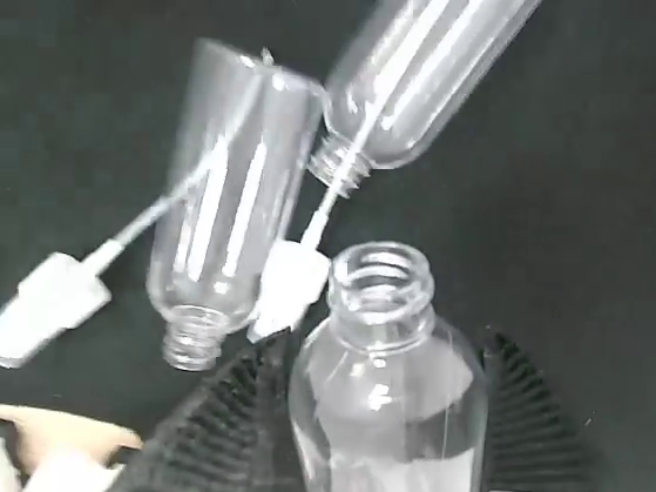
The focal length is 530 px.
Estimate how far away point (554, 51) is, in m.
0.217
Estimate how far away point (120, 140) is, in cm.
19.6
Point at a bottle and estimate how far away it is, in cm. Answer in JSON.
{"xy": [251, 116], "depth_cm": 19.0}
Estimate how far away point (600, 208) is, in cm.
23.9
